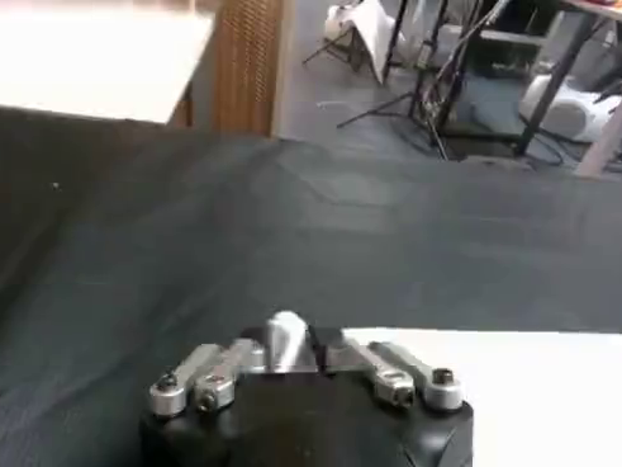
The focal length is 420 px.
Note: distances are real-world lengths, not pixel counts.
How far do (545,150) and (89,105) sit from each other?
8.617 ft

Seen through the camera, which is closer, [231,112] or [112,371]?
[112,371]

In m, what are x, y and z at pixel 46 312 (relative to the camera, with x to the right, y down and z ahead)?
(-0.140, 0.042, 0.209)

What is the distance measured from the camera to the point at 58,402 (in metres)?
0.176

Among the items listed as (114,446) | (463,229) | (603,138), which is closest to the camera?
(114,446)

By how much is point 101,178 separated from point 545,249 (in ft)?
1.115

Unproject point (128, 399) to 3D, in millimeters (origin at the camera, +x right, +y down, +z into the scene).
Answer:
(-84, 76, 184)

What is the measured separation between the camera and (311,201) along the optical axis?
326 mm

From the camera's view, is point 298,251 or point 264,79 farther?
point 264,79

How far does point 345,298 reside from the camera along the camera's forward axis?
25.6 cm

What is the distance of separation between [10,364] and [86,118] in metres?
0.254

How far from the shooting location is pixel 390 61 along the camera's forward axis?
305.3 cm

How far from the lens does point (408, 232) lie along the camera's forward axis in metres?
0.317

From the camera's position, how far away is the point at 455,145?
237.4 centimetres

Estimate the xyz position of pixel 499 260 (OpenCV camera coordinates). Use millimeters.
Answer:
(133, 19, 310)

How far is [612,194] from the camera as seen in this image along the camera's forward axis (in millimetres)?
414

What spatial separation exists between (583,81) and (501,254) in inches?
114.36

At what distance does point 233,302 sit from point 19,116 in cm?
28.6

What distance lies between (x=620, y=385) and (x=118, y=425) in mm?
250

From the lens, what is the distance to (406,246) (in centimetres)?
30.5

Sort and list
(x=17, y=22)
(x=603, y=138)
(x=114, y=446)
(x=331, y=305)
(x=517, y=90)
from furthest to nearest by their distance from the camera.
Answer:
(x=517, y=90)
(x=603, y=138)
(x=17, y=22)
(x=331, y=305)
(x=114, y=446)

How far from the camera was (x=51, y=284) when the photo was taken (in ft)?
0.732

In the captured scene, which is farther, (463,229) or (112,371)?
(463,229)
